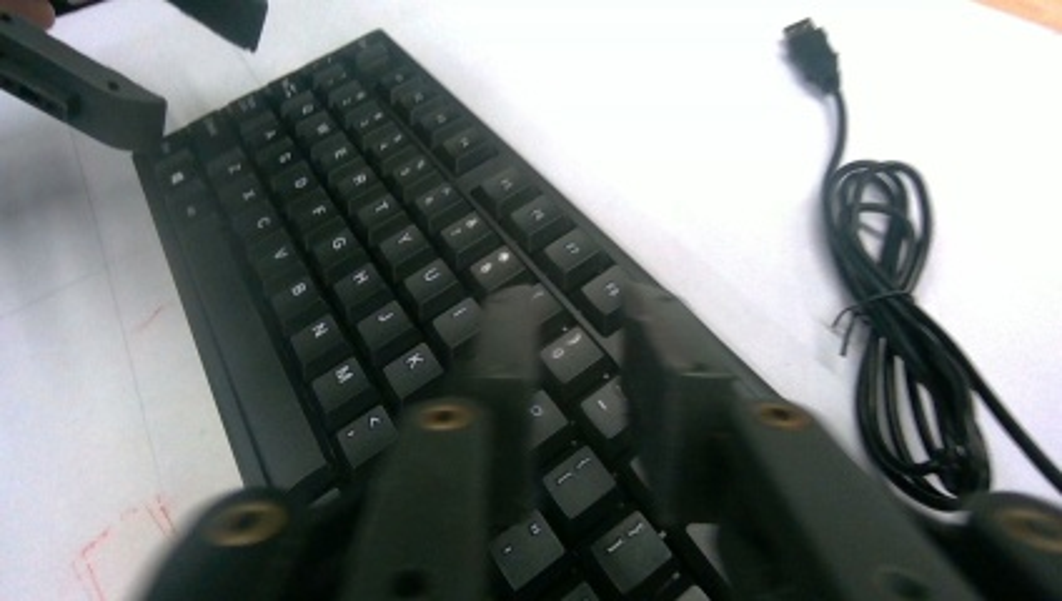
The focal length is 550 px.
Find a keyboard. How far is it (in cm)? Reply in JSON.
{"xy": [351, 211], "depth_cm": 19.5}
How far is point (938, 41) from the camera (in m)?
0.243
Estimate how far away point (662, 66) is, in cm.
25.1
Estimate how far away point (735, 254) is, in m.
0.189
